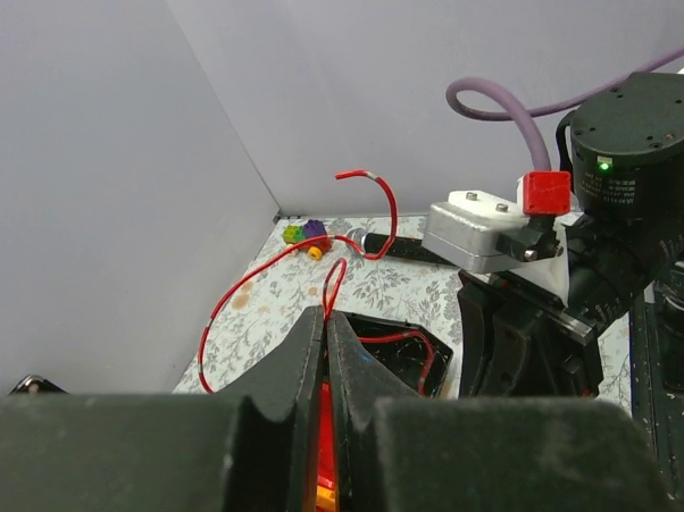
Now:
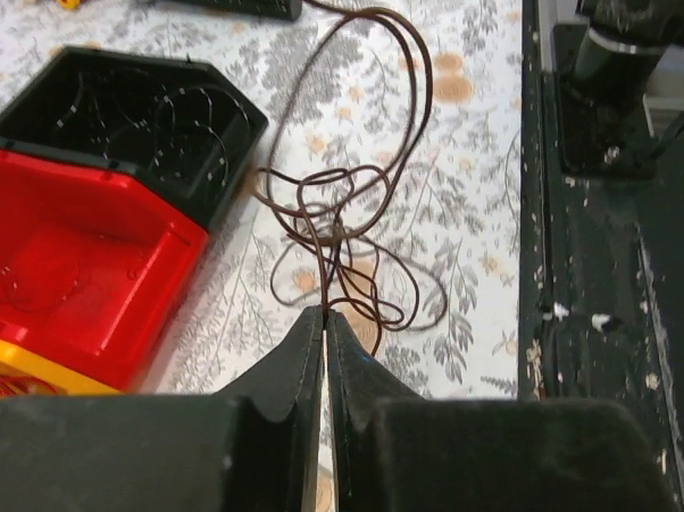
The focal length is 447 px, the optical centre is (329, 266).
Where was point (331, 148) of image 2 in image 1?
hidden
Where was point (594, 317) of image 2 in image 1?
out of view
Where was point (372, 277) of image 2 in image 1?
hidden
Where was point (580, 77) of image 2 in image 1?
[671, 315]
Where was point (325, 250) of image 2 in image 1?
hidden
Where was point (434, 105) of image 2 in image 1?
hidden
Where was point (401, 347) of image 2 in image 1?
hidden
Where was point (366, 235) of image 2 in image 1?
hidden
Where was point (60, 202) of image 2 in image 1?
hidden
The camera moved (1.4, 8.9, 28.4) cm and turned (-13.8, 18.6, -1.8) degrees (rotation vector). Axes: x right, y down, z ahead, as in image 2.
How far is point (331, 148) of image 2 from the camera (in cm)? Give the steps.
Match in image 1: hidden, so can't triangulate
Estimated depth ≈ 39.6 cm
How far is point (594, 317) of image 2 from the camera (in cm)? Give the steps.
Match in image 1: out of view, so can't triangulate
Estimated depth ≈ 30.1 cm
